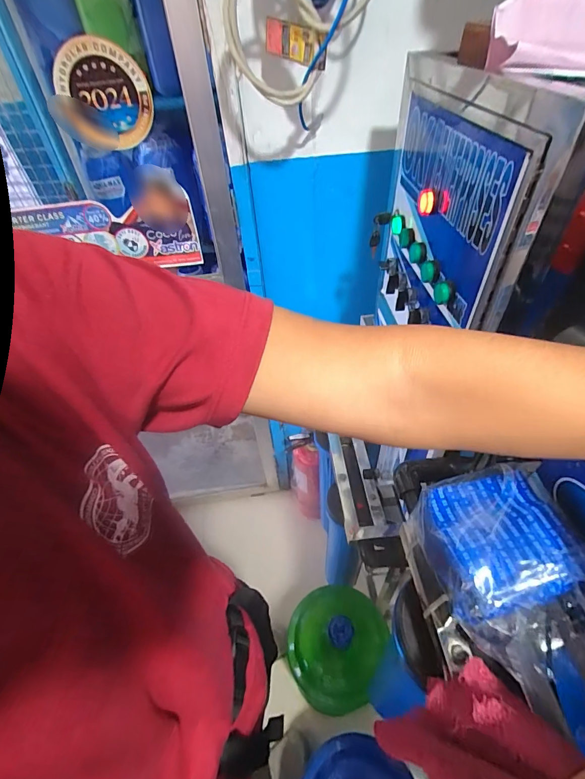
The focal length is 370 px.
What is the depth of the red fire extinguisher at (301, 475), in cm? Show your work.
Opposite edges: (301, 432), (310, 519)
Physical size ≈ 30.9 cm
Apparent size = √((310 - 301)² + (519 - 432)²) = 87 px
Depth = focal length × physical size / apparent size = 370 × 30.9 / 87 = 131.4 cm
